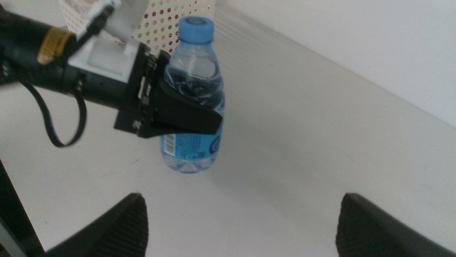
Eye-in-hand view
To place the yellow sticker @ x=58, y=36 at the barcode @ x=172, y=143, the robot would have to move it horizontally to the right in the image.
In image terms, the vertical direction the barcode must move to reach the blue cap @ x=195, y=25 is up.
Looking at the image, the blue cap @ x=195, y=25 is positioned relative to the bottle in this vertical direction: up.
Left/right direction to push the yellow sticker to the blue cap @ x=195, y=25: right.
